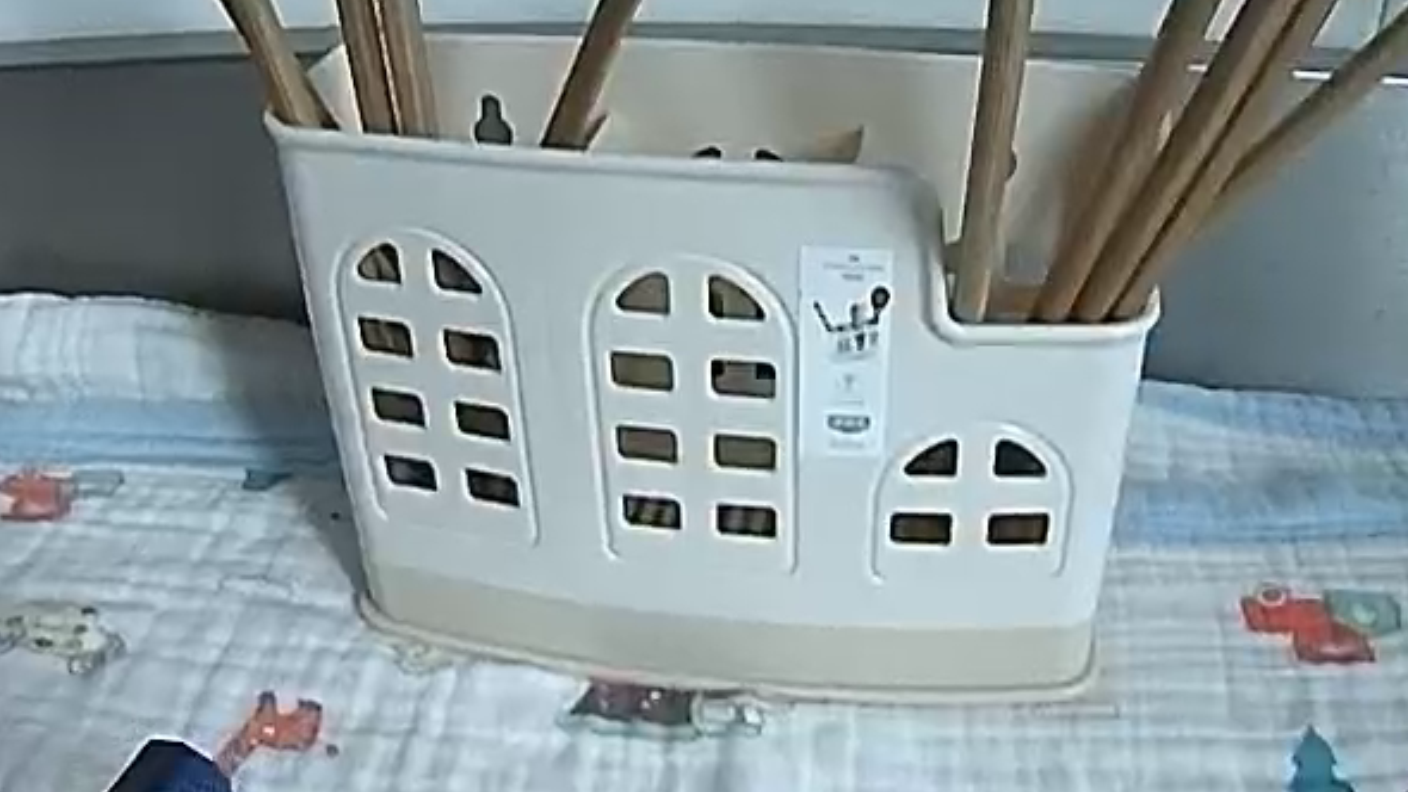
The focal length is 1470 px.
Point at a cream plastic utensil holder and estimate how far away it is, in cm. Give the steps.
Pixel: (671, 413)
Edge pixels: (319, 350), (1137, 382)
Apparent size = sqrt((1137 - 319)^2 + (382 - 350)^2) = 819 px
Real size: about 18.7 cm
Distance from the camera = focal length * real size / apparent size = 1470 * 18.7 / 819 = 33.6 cm
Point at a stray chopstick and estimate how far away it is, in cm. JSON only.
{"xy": [578, 113], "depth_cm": 28.2}
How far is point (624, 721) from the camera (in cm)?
34.6
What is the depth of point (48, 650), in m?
0.353
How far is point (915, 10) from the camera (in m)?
0.451
